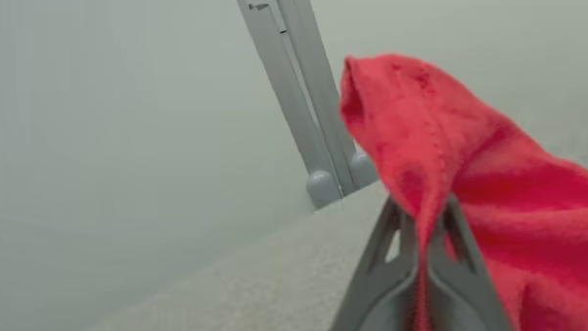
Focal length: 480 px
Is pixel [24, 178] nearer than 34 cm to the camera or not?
nope
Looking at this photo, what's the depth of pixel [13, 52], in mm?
533 mm
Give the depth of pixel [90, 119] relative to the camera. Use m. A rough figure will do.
0.57 m
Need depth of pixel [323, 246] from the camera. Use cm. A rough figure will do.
34 cm
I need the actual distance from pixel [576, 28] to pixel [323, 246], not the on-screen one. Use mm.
612 mm
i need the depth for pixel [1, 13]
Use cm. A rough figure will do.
52 cm
